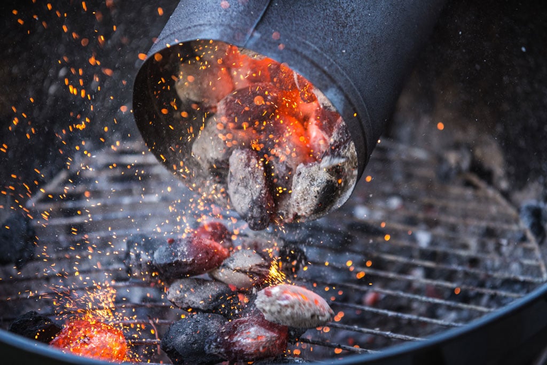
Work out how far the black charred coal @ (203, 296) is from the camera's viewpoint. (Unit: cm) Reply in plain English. Roughly 55.1 centimeters.
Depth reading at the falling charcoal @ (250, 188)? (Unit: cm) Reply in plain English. Its depth is about 56.6 centimeters.
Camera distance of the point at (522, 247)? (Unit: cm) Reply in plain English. It's roughly 65.2 centimeters from the lens.
